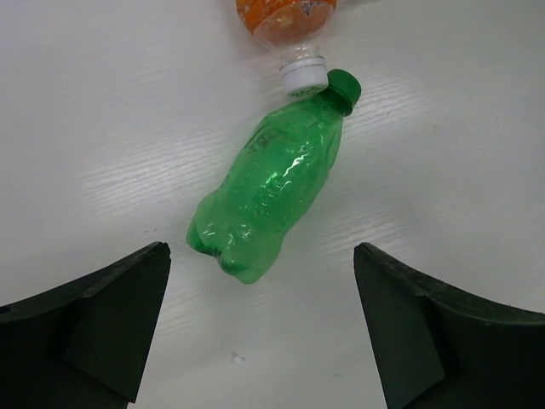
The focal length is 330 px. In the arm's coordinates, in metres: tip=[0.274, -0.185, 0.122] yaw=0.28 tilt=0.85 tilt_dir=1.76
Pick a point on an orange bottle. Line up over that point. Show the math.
Orange bottle: at (285, 17)
Going straight down, the gripper lands at: (257, 233)
Offset right in the image ≈ 0.020 m
Offset up in the image ≈ 0.132 m
Image right, in the arm's axes = (cos(yaw), sin(yaw)) = (cos(0.28), sin(0.28)) = (0.961, 0.276)
Image up, in the arm's axes = (-sin(yaw), cos(yaw)) = (-0.276, 0.961)
Move = offset right * image right + offset up * image up = 0.020 * (0.961, 0.276) + 0.132 * (-0.276, 0.961) = (-0.017, 0.132) m
Goal = tip + move = (0.274, -0.185) + (-0.017, 0.132) = (0.257, -0.053) m
Distance to move = sqrt((-0.017)^2 + 0.132^2) = 0.133 m
Lined up before the move (within 0.02 m)? 0.133 >= 0.02, so no
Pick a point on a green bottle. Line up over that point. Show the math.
Green bottle: at (268, 192)
Going straight down, the gripper lands at: (257, 233)
Offset right in the image ≈ 0.007 m
Offset up in the image ≈ 0.024 m
Image right, in the arm's axes = (cos(yaw), sin(yaw)) = (cos(0.28), sin(0.28)) = (0.961, 0.276)
Image up, in the arm's axes = (-sin(yaw), cos(yaw)) = (-0.276, 0.961)
Move = offset right * image right + offset up * image up = 0.007 * (0.961, 0.276) + 0.024 * (-0.276, 0.961) = (0.000, 0.025) m
Goal = tip + move = (0.274, -0.185) + (0.000, 0.025) = (0.274, -0.160) m
Distance to move = sqrt(0.000^2 + 0.025^2) = 0.025 m
Lined up before the move (within 0.02 m)? 0.025 >= 0.02, so no
